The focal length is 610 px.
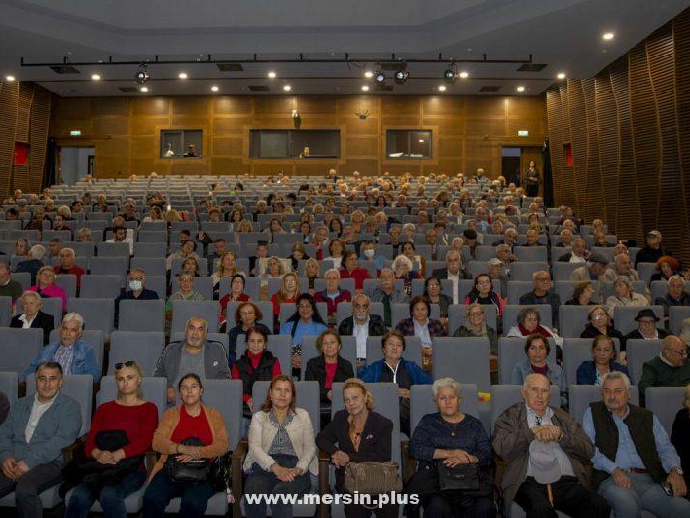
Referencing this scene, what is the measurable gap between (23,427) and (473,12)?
925 cm

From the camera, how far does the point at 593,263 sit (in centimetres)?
582

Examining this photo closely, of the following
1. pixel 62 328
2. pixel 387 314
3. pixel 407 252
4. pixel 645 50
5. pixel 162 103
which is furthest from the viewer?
pixel 162 103

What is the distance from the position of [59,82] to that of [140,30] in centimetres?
372

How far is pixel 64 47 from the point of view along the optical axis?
10463 mm

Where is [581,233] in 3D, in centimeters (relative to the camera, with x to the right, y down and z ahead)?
(333, -36, 874)

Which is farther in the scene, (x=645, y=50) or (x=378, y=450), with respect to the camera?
(x=645, y=50)

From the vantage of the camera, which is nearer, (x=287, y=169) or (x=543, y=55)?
(x=543, y=55)

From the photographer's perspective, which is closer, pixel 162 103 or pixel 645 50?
pixel 645 50

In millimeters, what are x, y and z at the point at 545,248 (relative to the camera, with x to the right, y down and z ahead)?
(2337, -119, 7214)

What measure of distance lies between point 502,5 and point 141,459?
889cm

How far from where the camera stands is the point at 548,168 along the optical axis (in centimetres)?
1456

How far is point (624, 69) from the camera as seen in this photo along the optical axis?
10.4 meters

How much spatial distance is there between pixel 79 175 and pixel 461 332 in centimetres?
1633

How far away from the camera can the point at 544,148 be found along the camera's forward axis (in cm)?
1487

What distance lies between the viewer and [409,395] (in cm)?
352

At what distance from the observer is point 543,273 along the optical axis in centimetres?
513

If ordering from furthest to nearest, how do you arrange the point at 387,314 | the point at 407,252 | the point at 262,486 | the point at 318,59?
the point at 318,59 → the point at 407,252 → the point at 387,314 → the point at 262,486

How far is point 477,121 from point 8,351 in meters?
13.4

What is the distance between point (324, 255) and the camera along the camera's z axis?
7117 mm

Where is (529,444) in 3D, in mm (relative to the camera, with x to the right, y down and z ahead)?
(905, 909, 3027)

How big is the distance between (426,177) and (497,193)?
9.32 ft

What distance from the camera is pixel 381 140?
50.9 feet
